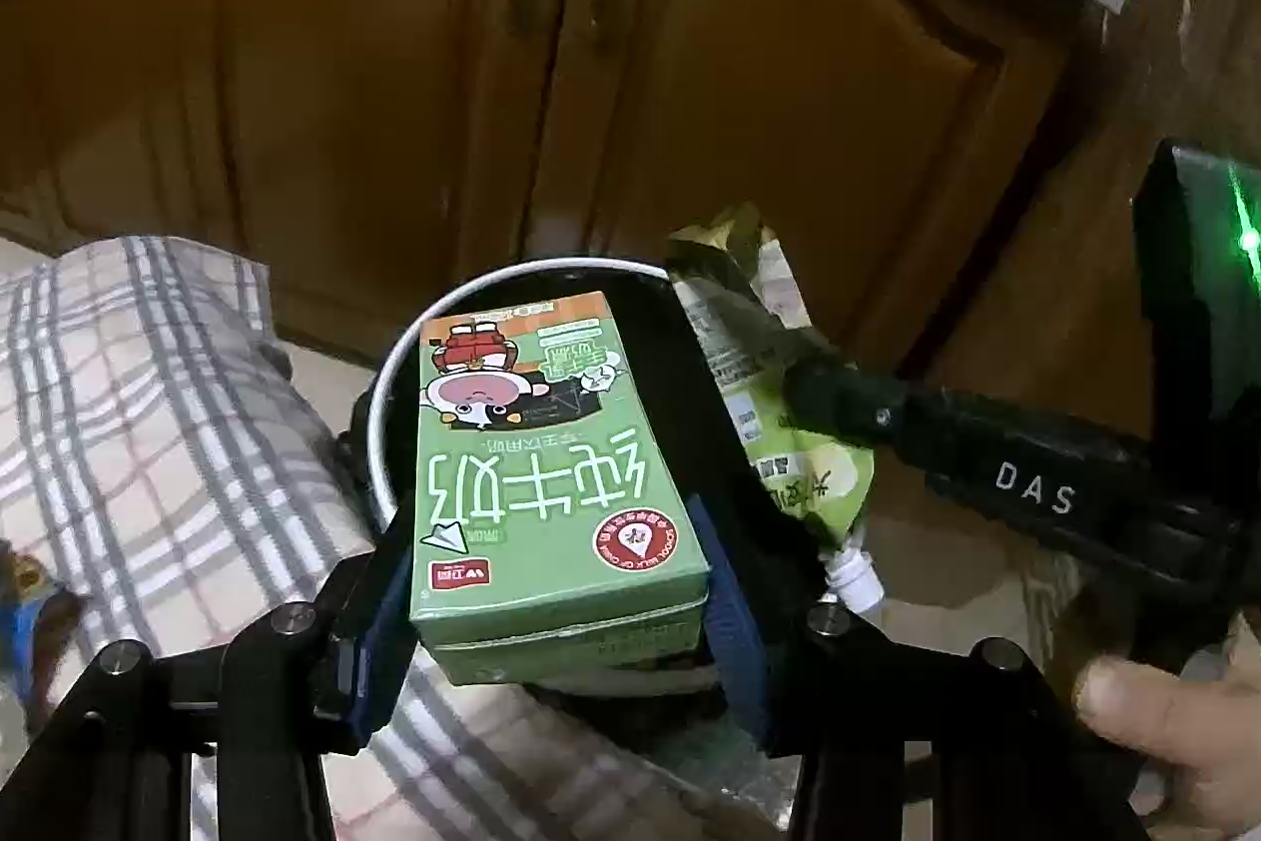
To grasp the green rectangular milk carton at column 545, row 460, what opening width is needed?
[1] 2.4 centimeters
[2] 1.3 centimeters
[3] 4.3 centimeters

[3] 4.3 centimeters

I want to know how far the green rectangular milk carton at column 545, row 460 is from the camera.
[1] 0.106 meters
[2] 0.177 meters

[1] 0.106 meters

